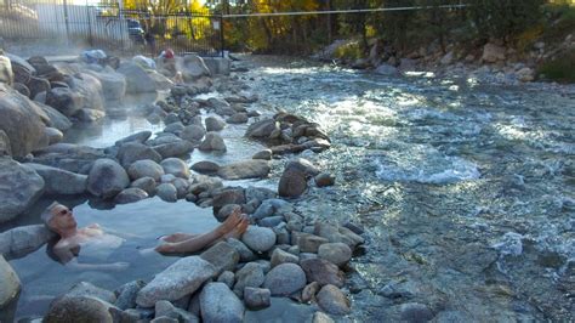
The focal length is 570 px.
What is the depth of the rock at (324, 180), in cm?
859.0
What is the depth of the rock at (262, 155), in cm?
1037.1
